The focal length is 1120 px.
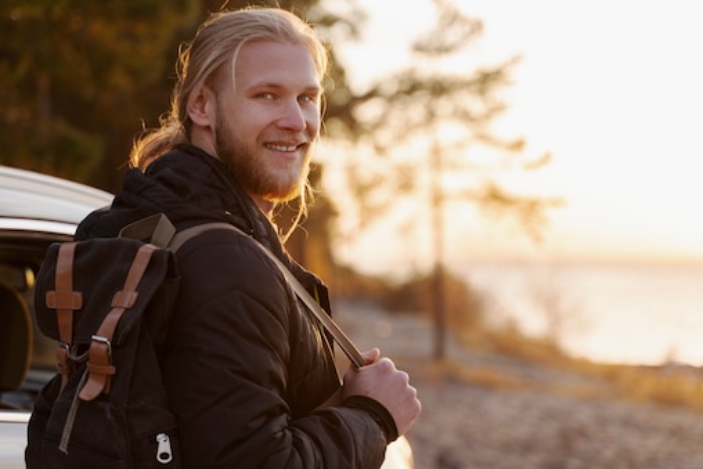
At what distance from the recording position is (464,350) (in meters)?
24.8

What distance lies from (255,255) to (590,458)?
392 inches

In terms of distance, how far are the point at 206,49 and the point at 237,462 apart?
906mm

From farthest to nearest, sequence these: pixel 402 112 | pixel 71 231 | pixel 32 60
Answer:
pixel 402 112 → pixel 32 60 → pixel 71 231

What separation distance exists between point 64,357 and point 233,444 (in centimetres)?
37

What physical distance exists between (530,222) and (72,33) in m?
9.94

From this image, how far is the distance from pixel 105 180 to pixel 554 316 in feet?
46.1

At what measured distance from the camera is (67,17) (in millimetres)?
11734

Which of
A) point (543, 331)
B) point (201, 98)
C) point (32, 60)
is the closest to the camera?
point (201, 98)

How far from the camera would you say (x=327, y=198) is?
21.5 metres

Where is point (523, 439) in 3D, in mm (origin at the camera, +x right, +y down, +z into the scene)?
(1957, 2327, 12763)

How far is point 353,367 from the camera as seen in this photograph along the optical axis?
93.5 inches

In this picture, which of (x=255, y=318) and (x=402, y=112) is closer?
(x=255, y=318)

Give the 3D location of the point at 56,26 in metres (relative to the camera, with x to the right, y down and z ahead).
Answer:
(-3.24, -2.28, 12.22)

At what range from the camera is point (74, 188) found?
3020 millimetres

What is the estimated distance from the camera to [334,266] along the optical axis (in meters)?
32.3

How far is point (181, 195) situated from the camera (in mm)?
2196

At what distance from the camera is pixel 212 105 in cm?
241

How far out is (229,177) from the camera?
7.51 feet

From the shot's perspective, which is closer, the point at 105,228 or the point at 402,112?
the point at 105,228

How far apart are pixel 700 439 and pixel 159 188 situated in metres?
11.4

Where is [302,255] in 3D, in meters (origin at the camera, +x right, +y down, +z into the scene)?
(-0.99, 0.42, 22.49)

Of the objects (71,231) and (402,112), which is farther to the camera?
(402,112)
